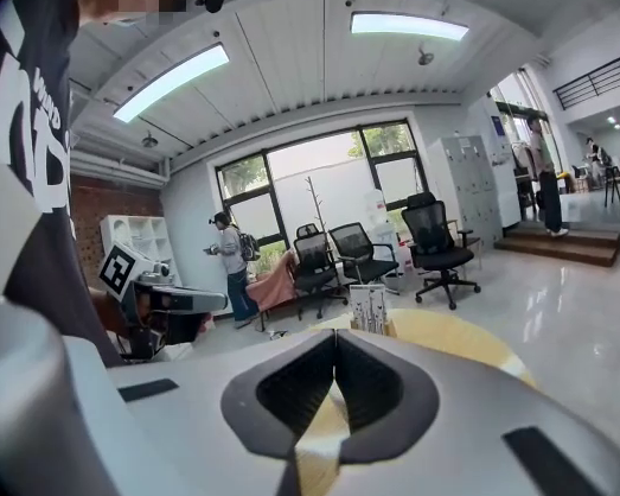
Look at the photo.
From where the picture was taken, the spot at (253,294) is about 7.1 ft away.
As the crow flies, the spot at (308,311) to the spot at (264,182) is 7.3 ft.
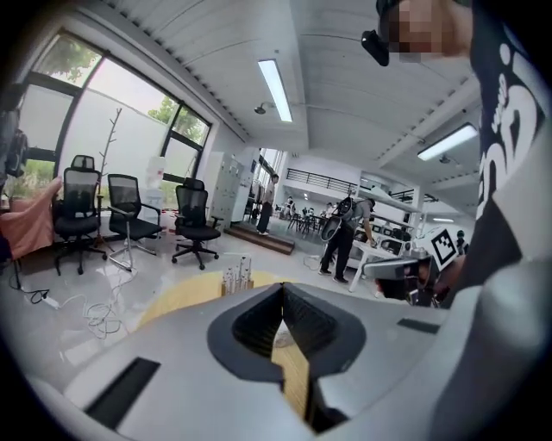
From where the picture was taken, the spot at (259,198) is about 16.5 ft away.
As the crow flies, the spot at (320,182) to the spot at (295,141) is 5.8 ft.
